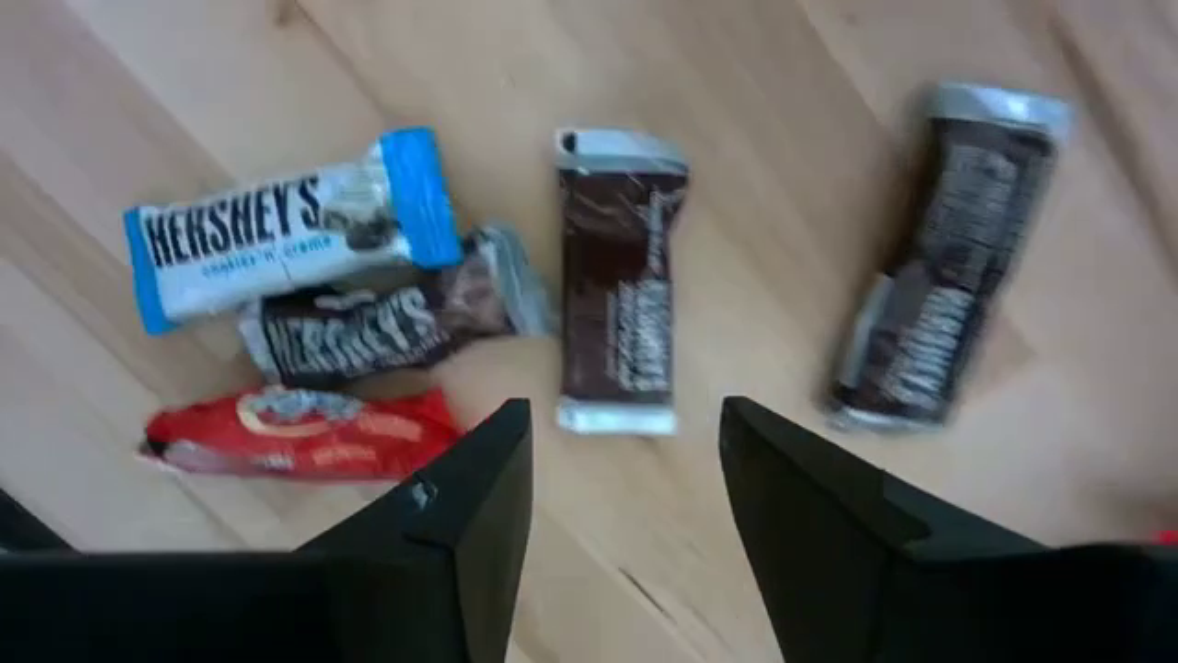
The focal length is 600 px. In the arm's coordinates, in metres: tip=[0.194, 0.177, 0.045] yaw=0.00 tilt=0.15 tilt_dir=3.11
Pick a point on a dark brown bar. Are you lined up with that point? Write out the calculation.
Dark brown bar: pixel (621, 304)
Going straight down, the gripper lands at: (653, 342)
Error right in the picture ≈ -0.009 m
Error up in the picture ≈ 0.009 m
Picture right, in the arm's axes = (cos(yaw), sin(yaw)) = (cos(0.00), sin(0.00)) = (1.000, 0.000)
Picture up, in the arm's axes = (-sin(yaw), cos(yaw)) = (0.000, 1.000)
Move = error right × picture right + error up × picture up = -0.009 × (1.000, 0.000) + 0.009 × (0.000, 1.000) = (-0.009, 0.009) m
New position = tip + move = (0.194, 0.177) + (-0.009, 0.009) = (0.185, 0.186) m
Distance to move = √((-0.009)² + 0.009²) = 0.013 m
Lined up (within 0.02 m)? 0.013 < 0.02, so yes
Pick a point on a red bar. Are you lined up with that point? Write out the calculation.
Red bar: pixel (299, 428)
Going straight down, the gripper lands at: (653, 342)
Error right in the picture ≈ -0.089 m
Error up in the picture ≈ -0.023 m
Picture right, in the arm's axes = (cos(yaw), sin(yaw)) = (cos(0.00), sin(0.00)) = (1.000, 0.000)
Picture up, in the arm's axes = (-sin(yaw), cos(yaw)) = (0.000, 1.000)
Move = error right × picture right + error up × picture up = -0.089 × (1.000, 0.000) + (-0.023) × (0.000, 1.000) = (-0.089, -0.023) m
New position = tip + move = (0.194, 0.177) + (-0.089, -0.023) = (0.105, 0.154) m
Distance to move = √((-0.089)² + (-0.023)²) = 0.092 m
Lined up (within 0.02 m)? 0.092 ≥ 0.02, so no
